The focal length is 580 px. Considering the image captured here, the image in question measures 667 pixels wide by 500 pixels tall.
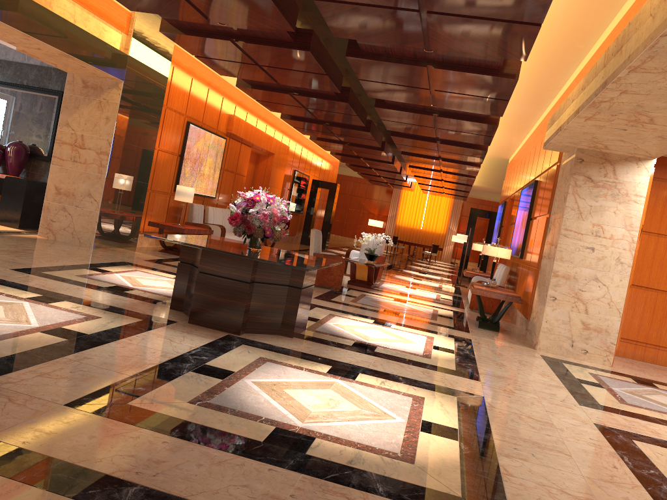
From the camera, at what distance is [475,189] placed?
3119cm

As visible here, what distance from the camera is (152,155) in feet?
34.6

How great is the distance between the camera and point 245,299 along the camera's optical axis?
5273mm

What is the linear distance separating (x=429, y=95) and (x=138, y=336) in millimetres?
5731

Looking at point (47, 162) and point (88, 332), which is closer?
point (88, 332)

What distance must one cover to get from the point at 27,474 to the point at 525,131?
13.7 metres

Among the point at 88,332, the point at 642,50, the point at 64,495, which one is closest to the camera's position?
the point at 64,495

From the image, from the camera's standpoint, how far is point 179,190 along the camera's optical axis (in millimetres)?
10525

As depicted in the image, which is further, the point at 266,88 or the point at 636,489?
the point at 266,88

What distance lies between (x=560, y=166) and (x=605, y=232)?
4.80 ft

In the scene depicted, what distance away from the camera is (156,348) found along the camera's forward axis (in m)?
4.36

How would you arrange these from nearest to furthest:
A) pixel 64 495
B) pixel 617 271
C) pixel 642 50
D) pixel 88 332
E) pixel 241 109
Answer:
pixel 64 495 → pixel 642 50 → pixel 88 332 → pixel 617 271 → pixel 241 109

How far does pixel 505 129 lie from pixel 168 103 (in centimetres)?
819

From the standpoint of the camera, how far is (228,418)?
3.26 m

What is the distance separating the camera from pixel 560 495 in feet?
10.1

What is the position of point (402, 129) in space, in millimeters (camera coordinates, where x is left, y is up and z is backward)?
(-1438, 2013, -11966)

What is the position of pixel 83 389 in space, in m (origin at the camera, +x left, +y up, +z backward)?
(1.42, -0.92, -3.27)

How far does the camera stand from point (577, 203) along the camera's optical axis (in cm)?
759

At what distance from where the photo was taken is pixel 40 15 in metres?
7.30

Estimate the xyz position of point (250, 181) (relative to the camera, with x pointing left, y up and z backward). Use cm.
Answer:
(244, 134, -1693)

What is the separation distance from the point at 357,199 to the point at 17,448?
3088cm

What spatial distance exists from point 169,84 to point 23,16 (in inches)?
149
